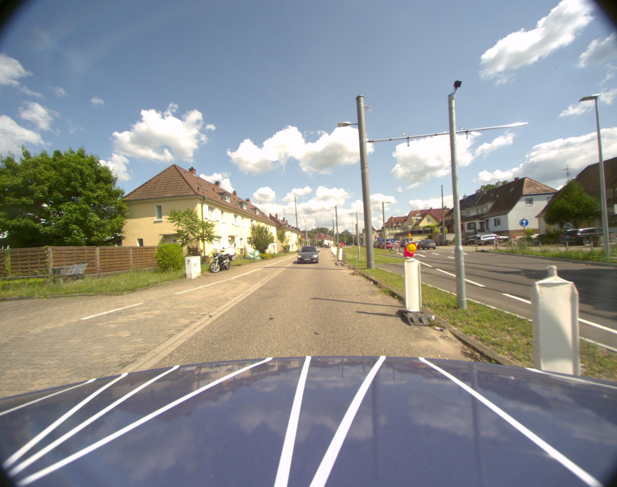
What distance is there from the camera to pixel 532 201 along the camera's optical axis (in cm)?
3496

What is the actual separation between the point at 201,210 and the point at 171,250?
8.17m

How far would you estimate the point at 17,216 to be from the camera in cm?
1552

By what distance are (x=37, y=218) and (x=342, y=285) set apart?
25479mm

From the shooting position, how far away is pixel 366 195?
1244cm

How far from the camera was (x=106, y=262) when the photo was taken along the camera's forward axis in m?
11.7

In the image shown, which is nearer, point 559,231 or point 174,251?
point 174,251

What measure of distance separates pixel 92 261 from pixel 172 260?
3.42 meters

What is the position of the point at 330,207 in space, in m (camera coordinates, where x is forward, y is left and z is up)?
(39.92, -3.98, 6.50)

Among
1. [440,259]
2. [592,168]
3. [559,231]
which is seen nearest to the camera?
[440,259]

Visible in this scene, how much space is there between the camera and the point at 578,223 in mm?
23782

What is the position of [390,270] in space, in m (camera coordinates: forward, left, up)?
(12.60, -4.69, -1.60)

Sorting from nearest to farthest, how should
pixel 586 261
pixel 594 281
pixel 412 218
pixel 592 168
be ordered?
pixel 594 281, pixel 586 261, pixel 592 168, pixel 412 218

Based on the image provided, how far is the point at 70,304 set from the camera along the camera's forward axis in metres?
7.01

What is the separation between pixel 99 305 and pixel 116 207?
16.6 metres

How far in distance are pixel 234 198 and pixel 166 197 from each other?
1477cm

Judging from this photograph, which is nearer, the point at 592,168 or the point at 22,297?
the point at 22,297

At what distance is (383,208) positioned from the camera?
1547 inches

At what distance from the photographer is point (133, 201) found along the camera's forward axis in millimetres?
19837

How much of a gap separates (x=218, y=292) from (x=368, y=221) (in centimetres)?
855

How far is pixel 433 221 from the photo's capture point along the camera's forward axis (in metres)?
69.2

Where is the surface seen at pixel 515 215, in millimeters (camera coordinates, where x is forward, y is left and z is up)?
(35112, -33080, 4384)

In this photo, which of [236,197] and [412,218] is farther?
[412,218]
